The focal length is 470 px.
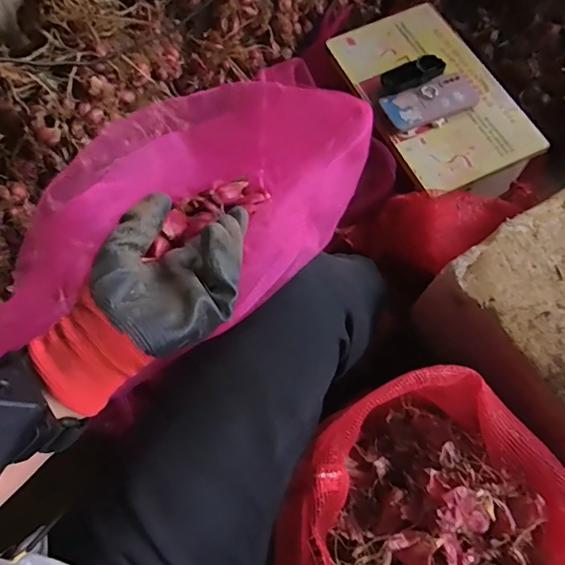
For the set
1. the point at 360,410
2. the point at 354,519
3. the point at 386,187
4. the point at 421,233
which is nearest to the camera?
the point at 360,410

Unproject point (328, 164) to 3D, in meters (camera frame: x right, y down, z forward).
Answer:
(0.039, -0.100, 0.401)

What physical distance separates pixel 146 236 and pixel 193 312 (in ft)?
0.23

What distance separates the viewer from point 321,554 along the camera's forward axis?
0.44 meters

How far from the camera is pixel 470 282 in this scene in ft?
1.95

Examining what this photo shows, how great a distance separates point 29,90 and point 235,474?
0.82m

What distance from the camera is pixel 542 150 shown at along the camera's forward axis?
0.81 m

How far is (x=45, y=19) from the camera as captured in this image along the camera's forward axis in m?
0.88

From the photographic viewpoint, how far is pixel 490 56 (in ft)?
3.31

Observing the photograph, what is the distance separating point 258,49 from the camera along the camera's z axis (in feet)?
3.19

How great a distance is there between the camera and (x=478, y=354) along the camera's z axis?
25.40 inches

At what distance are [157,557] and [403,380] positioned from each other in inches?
10.69

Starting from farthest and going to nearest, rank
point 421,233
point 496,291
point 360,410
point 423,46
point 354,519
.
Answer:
point 423,46
point 421,233
point 496,291
point 354,519
point 360,410

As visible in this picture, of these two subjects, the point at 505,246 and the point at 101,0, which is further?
the point at 101,0

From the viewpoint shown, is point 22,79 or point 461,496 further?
point 22,79

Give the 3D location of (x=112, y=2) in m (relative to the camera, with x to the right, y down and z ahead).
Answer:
(-0.336, -0.556, 0.933)

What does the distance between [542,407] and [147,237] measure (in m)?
0.51

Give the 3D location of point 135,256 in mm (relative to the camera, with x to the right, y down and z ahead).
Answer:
(-104, -18, 331)

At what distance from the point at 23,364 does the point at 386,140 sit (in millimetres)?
721

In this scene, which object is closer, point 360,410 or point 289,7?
point 360,410

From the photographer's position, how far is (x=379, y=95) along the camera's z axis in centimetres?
85.8

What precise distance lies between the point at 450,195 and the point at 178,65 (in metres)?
0.59

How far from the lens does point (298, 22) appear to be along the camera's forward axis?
983 millimetres
